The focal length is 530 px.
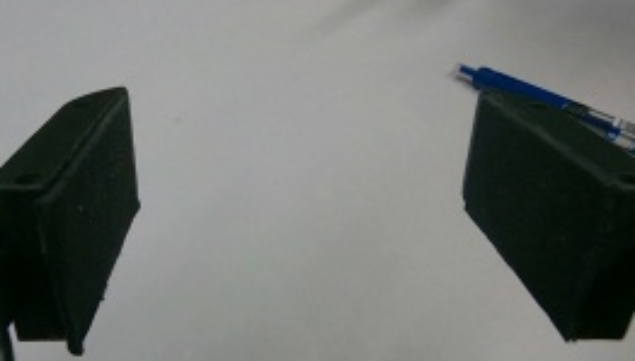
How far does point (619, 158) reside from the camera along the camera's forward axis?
0.279 feet

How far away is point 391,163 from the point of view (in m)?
0.24

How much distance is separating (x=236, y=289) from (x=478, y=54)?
0.629ft

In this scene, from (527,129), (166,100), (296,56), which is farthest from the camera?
(296,56)

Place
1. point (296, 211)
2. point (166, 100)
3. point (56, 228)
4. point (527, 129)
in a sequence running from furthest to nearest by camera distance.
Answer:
point (166, 100)
point (296, 211)
point (527, 129)
point (56, 228)

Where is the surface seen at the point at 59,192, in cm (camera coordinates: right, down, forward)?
(-3.6, 0.2, 7.0)

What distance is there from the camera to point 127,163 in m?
0.10

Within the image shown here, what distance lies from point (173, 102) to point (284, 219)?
0.289 feet

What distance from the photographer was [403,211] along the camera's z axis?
0.717ft

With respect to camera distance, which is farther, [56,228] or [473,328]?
[473,328]

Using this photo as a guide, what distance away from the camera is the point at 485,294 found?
19.7 cm

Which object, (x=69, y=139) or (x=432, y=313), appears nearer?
(x=69, y=139)

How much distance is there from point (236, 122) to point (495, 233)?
0.531 feet

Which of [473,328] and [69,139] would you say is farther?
[473,328]

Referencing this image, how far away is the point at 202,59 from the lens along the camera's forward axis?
27.6 centimetres

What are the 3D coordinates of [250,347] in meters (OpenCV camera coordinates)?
(-0.022, 0.055, 0.175)

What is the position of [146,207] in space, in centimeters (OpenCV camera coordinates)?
(-7.0, 1.1, 20.9)

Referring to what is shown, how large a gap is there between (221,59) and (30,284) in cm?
22.0

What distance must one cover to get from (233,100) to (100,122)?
0.17 metres

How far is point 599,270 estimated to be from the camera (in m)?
0.08

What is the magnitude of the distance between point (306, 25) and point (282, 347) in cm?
19.4

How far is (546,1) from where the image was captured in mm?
340

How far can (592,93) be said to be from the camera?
280 mm
